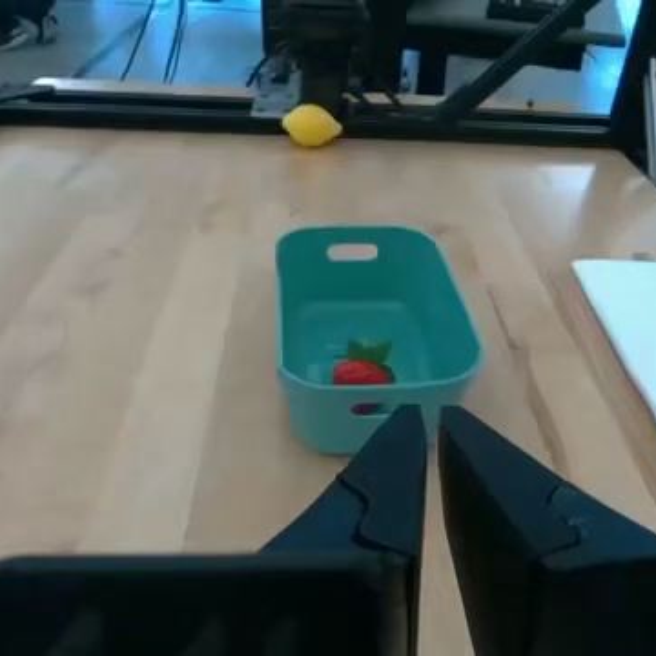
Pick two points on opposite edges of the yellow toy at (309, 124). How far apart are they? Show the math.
True size: about 4.6 cm
Edge pixels: (297, 108), (325, 143)
Size in the image = sqrt((325 - 297)^2 + (143 - 108)^2) = 45 px
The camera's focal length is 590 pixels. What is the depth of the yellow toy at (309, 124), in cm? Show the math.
Depth = focal length * true size / size in the image = 590 * 4.6 / 45 = 60.3 cm
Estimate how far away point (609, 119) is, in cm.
69.6
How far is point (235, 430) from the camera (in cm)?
31.4
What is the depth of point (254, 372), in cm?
35.0
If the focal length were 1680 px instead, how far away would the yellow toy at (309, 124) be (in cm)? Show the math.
Depth = focal length * true size / size in the image = 1680 * 4.6 / 45 = 171.7 cm
